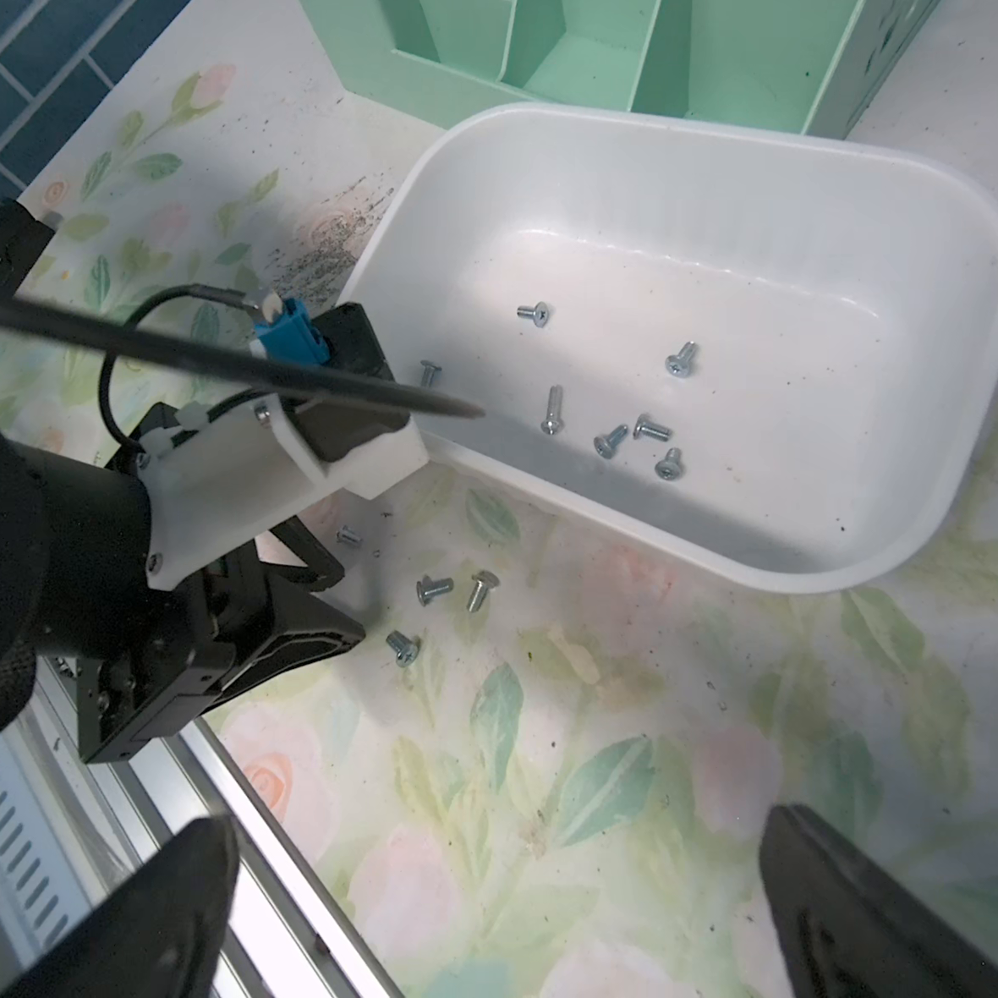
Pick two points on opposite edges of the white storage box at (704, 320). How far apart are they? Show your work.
Actual span ≈ 24.7 cm
Opposite edges: (395, 198), (979, 429)
Span in the image = √((979 - 395)² + (429 - 198)²) = 628 px
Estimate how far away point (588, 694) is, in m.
0.25
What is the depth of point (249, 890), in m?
0.26
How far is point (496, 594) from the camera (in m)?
0.27
